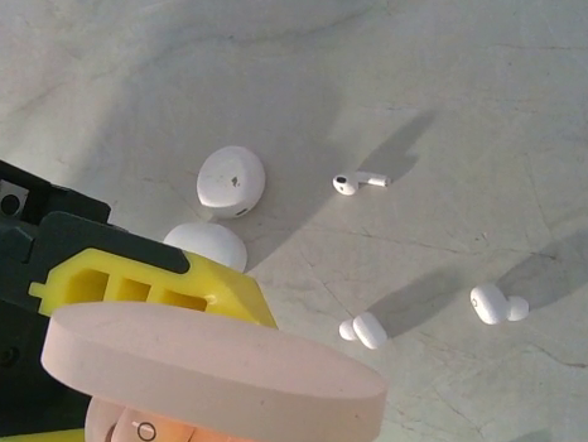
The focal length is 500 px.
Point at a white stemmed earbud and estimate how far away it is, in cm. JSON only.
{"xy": [347, 183], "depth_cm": 29.4}
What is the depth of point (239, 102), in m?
0.362
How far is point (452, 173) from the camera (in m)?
0.279
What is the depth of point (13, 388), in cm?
14.4
